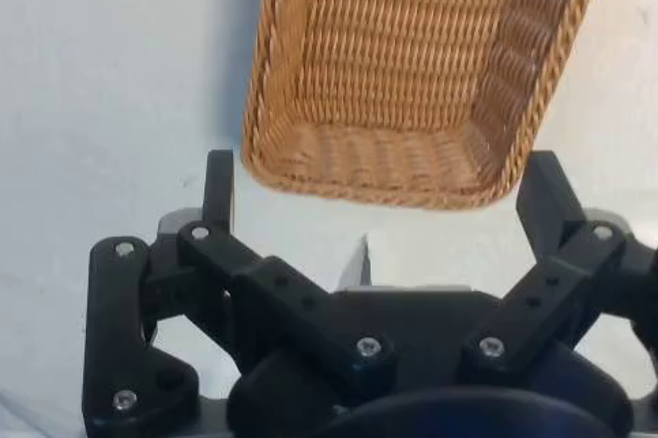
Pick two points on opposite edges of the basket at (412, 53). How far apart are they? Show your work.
Real size ≈ 19.2 cm
Edge pixels: (252, 72), (560, 72)
Apparent size = 560 − 252 = 308 px
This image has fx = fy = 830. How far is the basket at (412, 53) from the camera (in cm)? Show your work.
Depth = focal length × real size / apparent size = 830 × 19.2 / 308 = 51.7 cm
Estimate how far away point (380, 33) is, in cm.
55.3
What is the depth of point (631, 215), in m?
0.669
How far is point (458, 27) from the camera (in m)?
0.551
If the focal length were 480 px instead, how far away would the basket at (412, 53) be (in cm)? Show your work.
Depth = focal length × real size / apparent size = 480 × 19.2 / 308 = 29.9 cm
